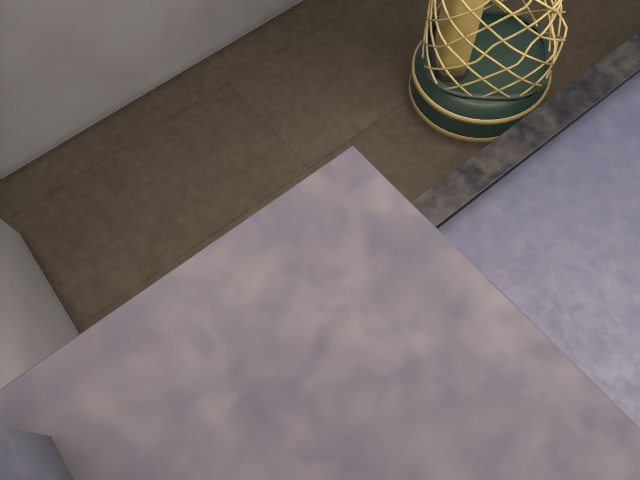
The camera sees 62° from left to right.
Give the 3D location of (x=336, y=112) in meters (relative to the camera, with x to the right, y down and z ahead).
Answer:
(0.072, -0.557, 2.334)

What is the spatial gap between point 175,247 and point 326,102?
91.2cm

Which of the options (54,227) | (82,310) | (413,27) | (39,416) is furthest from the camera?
(413,27)

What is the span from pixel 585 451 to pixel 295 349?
19.4cm

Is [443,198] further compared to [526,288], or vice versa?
[443,198]

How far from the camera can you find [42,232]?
2145 mm

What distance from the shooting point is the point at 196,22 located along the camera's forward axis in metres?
2.333

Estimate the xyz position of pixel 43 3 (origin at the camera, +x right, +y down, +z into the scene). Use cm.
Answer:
(-96.2, -82.3, 186.0)

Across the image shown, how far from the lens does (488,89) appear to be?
207.1 cm

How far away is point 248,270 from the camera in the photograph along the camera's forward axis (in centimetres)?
39.6

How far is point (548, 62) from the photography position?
209.5cm

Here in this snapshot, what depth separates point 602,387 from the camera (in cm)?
101.8

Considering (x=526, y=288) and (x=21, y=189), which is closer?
(x=526, y=288)

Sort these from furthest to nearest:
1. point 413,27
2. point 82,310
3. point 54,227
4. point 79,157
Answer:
point 413,27 → point 79,157 → point 54,227 → point 82,310

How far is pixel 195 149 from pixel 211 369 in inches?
79.91

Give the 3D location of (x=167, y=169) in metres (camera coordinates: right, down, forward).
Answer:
(-0.641, -0.296, 2.247)

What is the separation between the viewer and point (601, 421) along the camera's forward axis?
1.112ft

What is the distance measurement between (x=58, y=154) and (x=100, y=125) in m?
0.217

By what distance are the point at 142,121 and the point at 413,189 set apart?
122.4 cm

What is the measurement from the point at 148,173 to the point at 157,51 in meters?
0.540

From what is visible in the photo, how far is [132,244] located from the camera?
210.2cm

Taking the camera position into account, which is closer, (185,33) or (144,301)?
(144,301)

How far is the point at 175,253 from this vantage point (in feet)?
6.809
